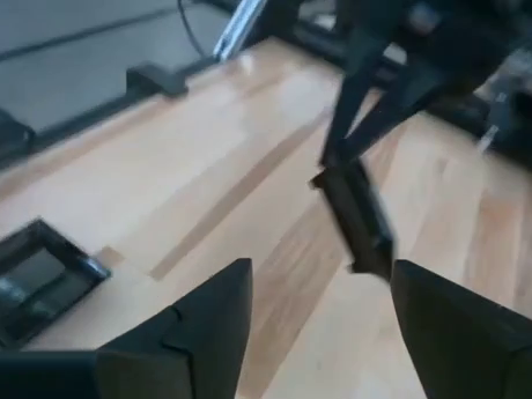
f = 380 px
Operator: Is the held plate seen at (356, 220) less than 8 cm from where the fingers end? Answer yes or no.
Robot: Yes.
